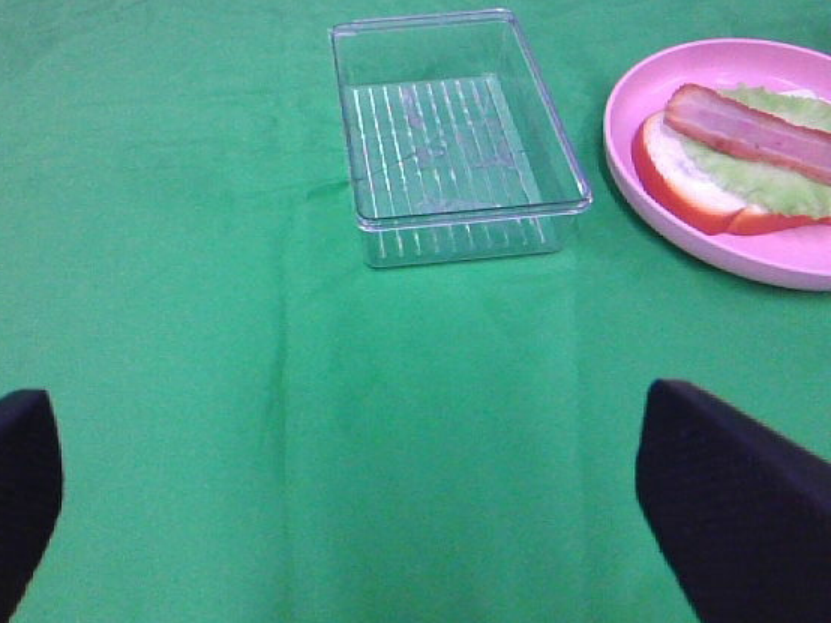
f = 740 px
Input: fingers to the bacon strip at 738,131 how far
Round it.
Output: Around 44 cm
